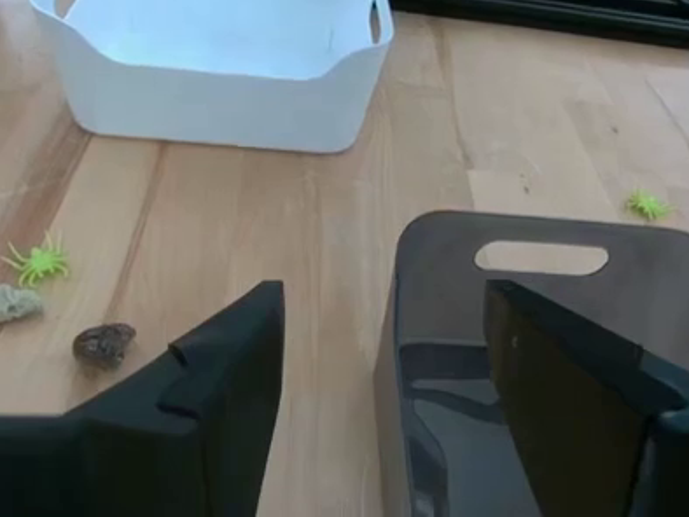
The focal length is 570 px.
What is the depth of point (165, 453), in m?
0.050
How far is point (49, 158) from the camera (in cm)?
32.9
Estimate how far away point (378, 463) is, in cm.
23.1
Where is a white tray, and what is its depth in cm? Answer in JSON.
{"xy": [219, 51], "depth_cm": 42.2}
